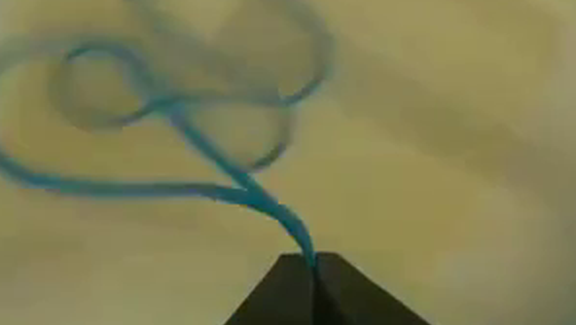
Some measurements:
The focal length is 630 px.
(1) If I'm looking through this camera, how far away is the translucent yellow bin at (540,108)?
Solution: Depth: 23.6 centimeters.
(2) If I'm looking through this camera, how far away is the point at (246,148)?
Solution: Depth: 20.3 centimeters.
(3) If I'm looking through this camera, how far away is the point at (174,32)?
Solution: Depth: 17.9 centimeters.
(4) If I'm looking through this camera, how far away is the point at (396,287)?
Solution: Depth: 25.3 centimeters.
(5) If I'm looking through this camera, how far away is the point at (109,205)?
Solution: Depth: 19.6 centimeters.
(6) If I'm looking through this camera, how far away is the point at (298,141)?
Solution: Depth: 20.8 centimeters.
